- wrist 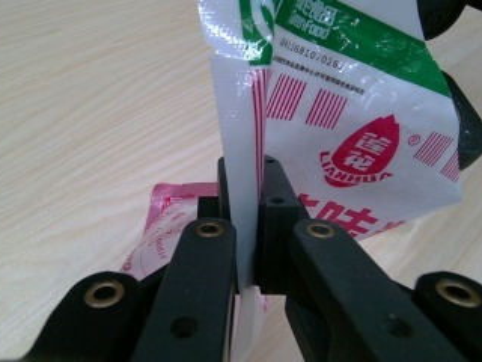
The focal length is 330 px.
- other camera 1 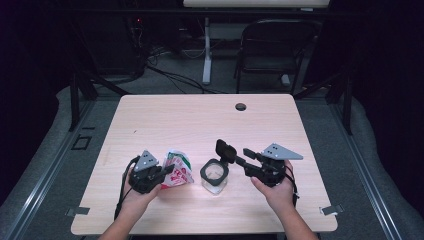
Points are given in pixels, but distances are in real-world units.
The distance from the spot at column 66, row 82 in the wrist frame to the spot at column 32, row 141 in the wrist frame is 7.3 centimetres.
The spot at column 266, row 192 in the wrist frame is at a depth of 8.8 centimetres.
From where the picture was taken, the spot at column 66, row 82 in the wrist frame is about 29.1 centimetres away.
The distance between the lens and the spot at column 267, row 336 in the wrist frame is 18.2 centimetres.
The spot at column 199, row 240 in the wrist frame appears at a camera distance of 7.2 centimetres.
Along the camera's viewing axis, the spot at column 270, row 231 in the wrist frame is 8.2 centimetres out.
